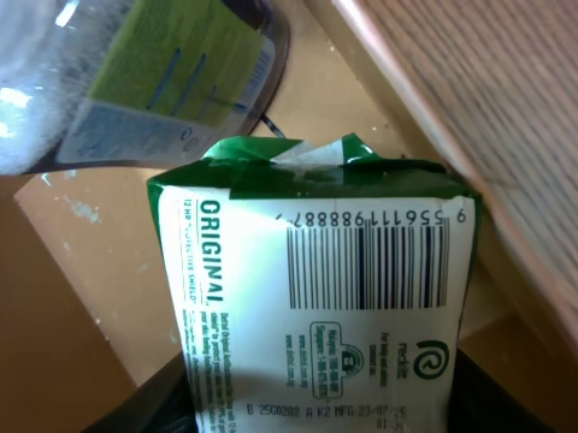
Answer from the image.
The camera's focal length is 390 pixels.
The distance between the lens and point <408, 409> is 6.8 centimeters.
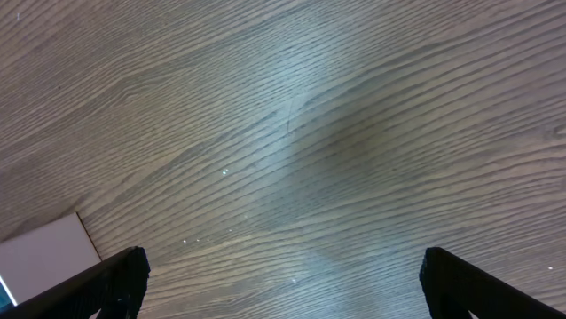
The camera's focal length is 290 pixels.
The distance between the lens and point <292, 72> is 29.9 centimeters.
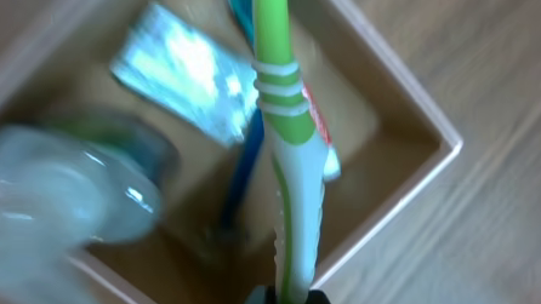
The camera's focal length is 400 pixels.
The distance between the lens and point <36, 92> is 21.9 centimeters.
